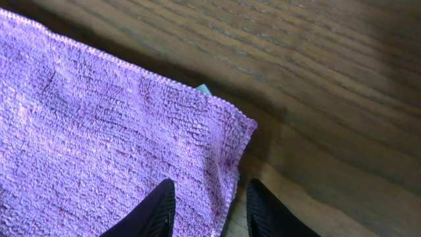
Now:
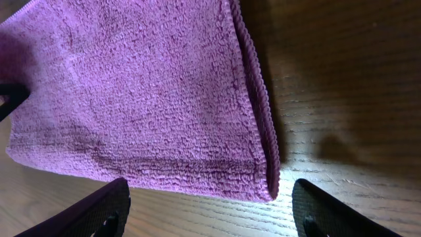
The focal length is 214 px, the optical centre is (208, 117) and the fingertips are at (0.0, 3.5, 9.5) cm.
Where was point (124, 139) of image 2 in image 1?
[37, 219]
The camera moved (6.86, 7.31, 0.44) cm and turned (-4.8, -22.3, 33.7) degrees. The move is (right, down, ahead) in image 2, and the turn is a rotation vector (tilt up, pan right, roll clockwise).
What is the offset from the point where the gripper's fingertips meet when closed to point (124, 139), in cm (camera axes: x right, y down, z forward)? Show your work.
In image 1: (37, 219)
Lens distortion: small
Without the rotation = (37, 219) rotated by (4.8, 22.3, -33.7) degrees = (206, 228)
Shift in y = 228 - 139 = 89 px
Pixels from centre = 228 - 117 = 111 px
Depth = (focal length * move down - pixels from centre * move ahead) / shift = (214 * 7.31 - 111 * 0.44) / 89 = (1564.34 - 48.84) / 89 = 1515.5 / 89 = 17.0 cm
Right of the camera = (x - centre x) * depth / focal length = (124 - 208) * 17.0 / 214 = -6.7 cm
Down from the camera = (y - centre y) * depth / focal length = (139 - 117) * 17.0 / 214 = 1.7 cm
Offset = (right, down, depth) - fingertips = (-6.7, 1.7, 17.0) - (0.0, 3.5, 9.5) = (-6.7, -1.8, 7.5) cm
Between the fingers? no
